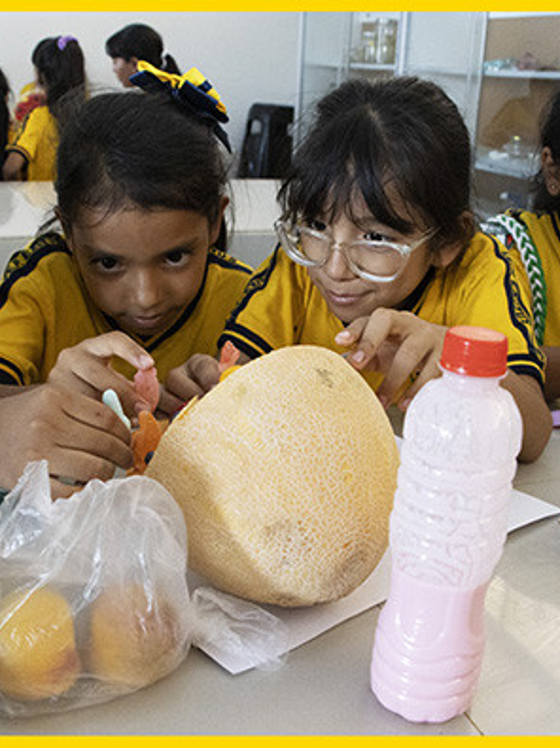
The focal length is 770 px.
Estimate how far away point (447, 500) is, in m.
0.54
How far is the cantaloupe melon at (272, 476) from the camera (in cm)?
63.1
